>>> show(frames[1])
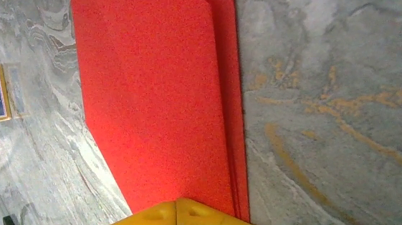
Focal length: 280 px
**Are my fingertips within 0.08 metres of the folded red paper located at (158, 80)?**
yes

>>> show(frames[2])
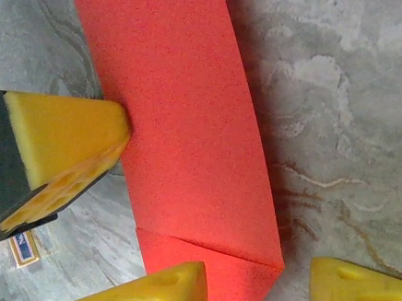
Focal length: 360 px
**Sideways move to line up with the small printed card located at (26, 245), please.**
Roughly 0.222 metres to the left.

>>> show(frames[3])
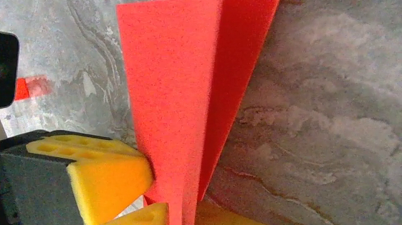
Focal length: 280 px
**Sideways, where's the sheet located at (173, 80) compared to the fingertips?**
Maybe 0.001 metres to the left.

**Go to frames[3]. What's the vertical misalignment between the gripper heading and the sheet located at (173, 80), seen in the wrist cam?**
That's 0.037 metres up, gripper frame.

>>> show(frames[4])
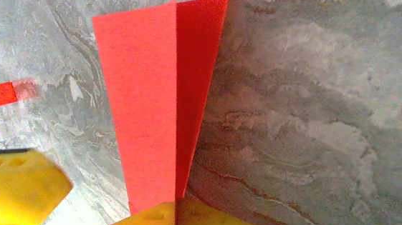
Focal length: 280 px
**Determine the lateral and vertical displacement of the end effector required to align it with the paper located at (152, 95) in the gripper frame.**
That's 0.009 metres to the left and 0.030 metres up.

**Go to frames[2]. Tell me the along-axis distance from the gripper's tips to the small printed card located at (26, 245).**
Something like 0.200 metres.

